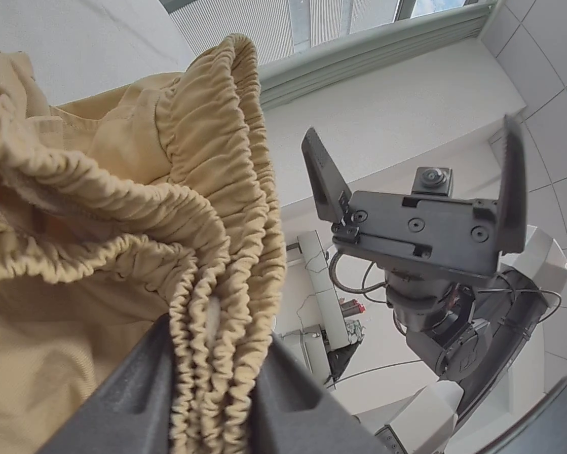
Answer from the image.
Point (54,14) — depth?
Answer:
Roughly 164 mm.
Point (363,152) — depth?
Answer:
Roughly 1956 mm.
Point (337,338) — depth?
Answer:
Roughly 2249 mm.
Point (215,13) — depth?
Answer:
Roughly 1036 mm.
